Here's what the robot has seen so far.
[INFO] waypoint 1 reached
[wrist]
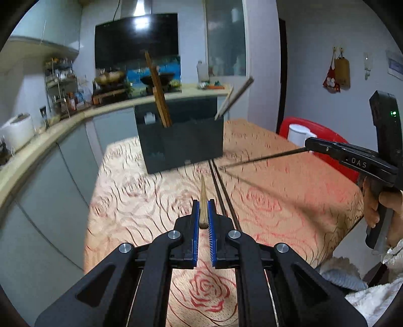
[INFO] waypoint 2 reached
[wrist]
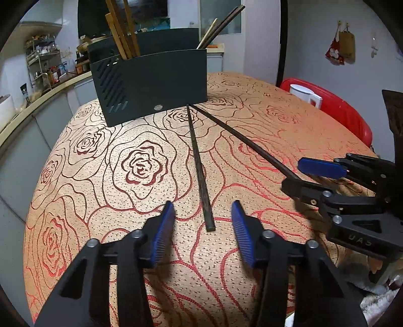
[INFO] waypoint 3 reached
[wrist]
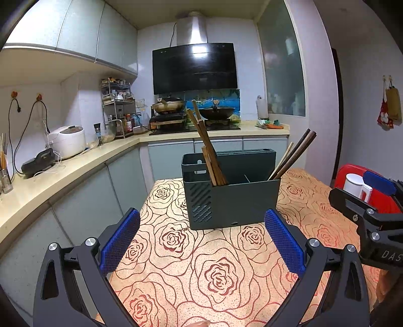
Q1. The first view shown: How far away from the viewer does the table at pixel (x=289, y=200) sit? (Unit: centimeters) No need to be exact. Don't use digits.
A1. twenty-eight centimetres

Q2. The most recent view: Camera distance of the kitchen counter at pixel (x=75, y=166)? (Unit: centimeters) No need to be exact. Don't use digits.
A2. fifty-five centimetres

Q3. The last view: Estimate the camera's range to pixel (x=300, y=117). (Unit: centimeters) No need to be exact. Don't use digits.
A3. eighty-seven centimetres

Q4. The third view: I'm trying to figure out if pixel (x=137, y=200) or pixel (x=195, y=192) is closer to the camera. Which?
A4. pixel (x=195, y=192)

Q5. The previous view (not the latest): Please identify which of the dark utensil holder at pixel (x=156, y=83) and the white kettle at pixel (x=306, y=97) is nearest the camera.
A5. the dark utensil holder

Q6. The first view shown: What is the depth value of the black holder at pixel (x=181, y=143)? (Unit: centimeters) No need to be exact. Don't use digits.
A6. thirty-six centimetres

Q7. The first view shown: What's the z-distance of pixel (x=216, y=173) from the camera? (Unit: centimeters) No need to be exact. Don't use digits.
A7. thirty-seven centimetres

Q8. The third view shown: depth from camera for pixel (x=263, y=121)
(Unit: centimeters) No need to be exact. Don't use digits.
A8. one hundred forty-four centimetres

